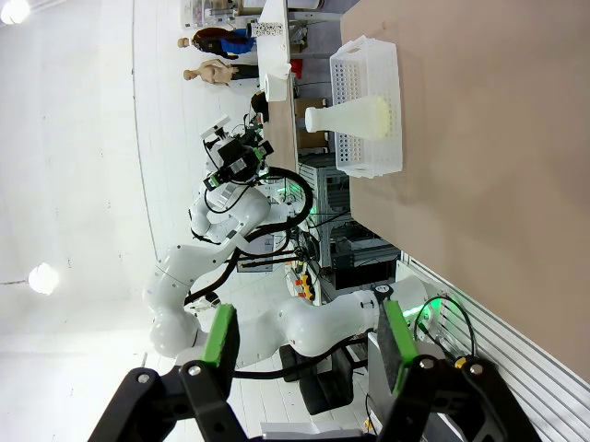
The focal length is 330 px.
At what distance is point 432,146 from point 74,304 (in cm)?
510.0

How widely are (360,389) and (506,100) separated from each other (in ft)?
8.816

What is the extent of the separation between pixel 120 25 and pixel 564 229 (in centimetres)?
513.8

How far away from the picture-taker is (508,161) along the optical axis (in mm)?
375

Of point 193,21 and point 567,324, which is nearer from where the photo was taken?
point 567,324

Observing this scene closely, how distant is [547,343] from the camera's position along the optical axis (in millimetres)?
322

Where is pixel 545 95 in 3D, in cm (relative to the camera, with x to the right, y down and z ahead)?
(29.0, -15.4, 29.0)

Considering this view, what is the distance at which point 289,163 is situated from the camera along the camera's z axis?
1.791 metres

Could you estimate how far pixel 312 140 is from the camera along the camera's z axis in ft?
12.352

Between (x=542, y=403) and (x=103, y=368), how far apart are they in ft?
12.207

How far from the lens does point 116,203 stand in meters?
4.115

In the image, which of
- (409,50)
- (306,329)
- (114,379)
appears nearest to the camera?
(409,50)

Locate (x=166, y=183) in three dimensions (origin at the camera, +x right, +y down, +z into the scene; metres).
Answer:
(-1.784, -0.587, 4.282)

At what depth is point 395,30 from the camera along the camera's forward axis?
573mm

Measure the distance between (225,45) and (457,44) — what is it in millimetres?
4024

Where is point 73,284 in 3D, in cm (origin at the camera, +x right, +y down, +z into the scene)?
(-329.5, 85.8, 407.9)

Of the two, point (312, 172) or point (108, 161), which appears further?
point (108, 161)

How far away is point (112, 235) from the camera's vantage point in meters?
4.170

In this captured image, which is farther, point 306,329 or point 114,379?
point 114,379

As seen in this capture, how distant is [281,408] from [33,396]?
2.574 m

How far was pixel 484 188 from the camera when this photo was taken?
43.0 cm

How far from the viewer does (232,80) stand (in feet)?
13.948

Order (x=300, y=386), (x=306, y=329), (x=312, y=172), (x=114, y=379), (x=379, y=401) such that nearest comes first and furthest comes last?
(x=306, y=329) < (x=379, y=401) < (x=312, y=172) < (x=300, y=386) < (x=114, y=379)
